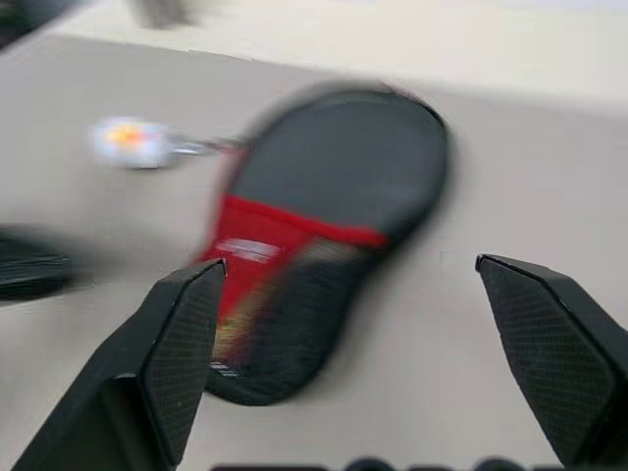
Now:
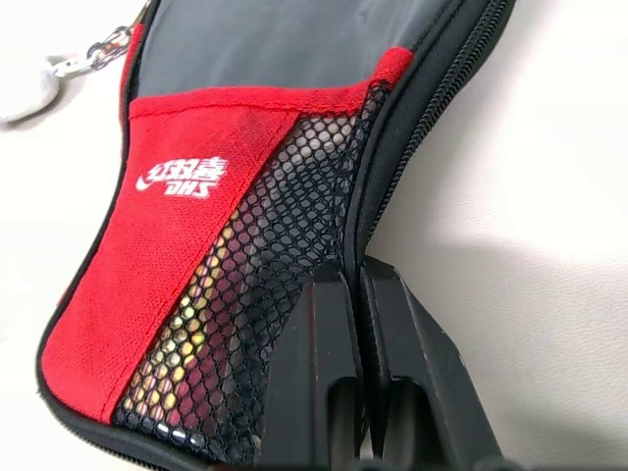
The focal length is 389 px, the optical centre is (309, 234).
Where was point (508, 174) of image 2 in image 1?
[407, 306]
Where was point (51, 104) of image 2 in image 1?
[170, 167]
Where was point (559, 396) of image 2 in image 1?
[392, 410]
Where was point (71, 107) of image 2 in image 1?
[183, 174]
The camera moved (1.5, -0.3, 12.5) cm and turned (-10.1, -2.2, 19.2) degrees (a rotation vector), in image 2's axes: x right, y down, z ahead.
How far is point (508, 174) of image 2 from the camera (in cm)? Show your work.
Same point in image 1: (407, 306)
Lens distortion: small
Without the rotation = (407, 306) rotated by (10.1, 2.2, -19.2) degrees = (429, 200)
Disparity in x = 429 - 508 = -79 px
Pixels from centre = 429 - 309 = 120 px
Depth = (focal length * move right - pixels from centre * move ahead) / disparity = (389 * 1.5 - 120 * 12.5) / (-79) = (583.5 - 1500) / (-79) = -916.5 / (-79) = 11.6 cm
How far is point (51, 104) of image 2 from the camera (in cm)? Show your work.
Same point in image 1: (170, 167)
Lens distortion: small
Without the rotation = (170, 167) rotated by (10.1, 2.2, -19.2) degrees = (156, 146)
Disparity in x = 156 - 51 = 105 px
Pixels from centre = 156 - 309 = -153 px
Depth = (focal length * move right - pixels from centre * move ahead) / disparity = (389 * 1.5 - (-153) * 12.5) / 105 = (583.5 - (-1912.5)) / 105 = 2496 / 105 = 23.8 cm
